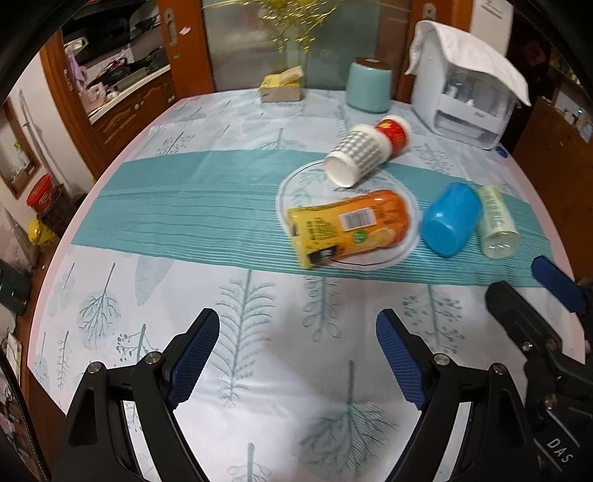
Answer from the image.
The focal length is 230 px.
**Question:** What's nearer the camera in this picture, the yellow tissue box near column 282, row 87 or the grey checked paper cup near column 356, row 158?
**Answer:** grey checked paper cup

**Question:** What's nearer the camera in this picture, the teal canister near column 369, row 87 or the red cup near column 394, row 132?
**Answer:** red cup

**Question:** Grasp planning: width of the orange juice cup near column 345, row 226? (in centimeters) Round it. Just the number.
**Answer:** 6

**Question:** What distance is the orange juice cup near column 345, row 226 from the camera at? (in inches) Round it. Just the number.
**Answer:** 8

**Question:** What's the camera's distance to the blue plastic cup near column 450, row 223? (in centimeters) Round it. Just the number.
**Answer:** 22

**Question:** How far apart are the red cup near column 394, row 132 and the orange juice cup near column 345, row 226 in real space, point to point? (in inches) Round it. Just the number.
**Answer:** 9

